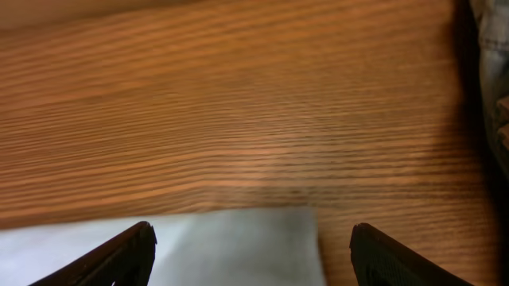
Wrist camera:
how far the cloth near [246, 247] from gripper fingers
68 millimetres

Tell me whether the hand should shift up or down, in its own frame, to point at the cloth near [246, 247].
down

